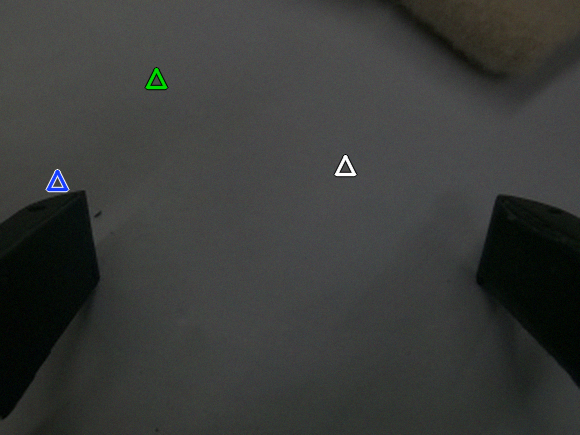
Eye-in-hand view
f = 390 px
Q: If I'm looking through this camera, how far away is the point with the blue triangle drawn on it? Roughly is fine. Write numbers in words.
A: Ten centimetres
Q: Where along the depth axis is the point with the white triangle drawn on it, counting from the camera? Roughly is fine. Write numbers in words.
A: Eleven centimetres
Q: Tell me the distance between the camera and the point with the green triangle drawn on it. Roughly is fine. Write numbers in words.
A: Twelve centimetres
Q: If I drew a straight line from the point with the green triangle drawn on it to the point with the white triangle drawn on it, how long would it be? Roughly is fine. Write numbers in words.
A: Six centimetres
